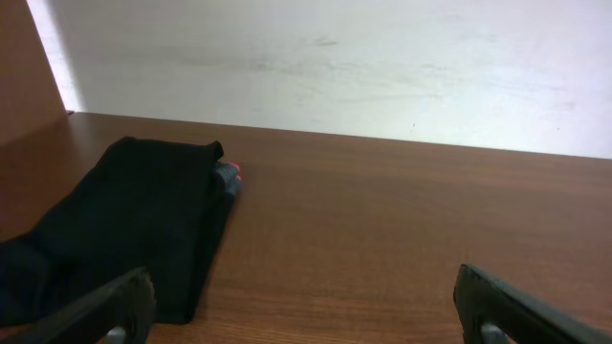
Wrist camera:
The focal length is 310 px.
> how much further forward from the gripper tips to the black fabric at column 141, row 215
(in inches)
7.8
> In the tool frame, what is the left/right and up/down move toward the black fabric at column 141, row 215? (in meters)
0.174 left, then 0.110 down
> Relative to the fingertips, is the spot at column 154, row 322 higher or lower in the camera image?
lower
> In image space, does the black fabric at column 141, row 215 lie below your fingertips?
no
